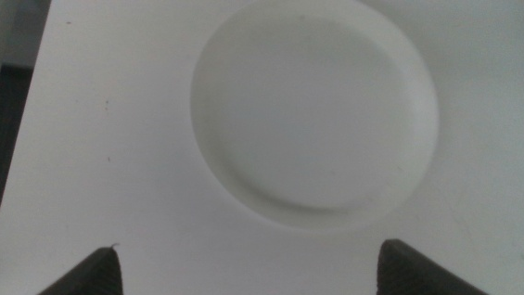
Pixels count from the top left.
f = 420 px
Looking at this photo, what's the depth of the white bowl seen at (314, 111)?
About 13.1 inches.
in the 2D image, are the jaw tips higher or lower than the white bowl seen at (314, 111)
Lower.
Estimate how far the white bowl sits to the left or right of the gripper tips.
2.3 inches to the right.
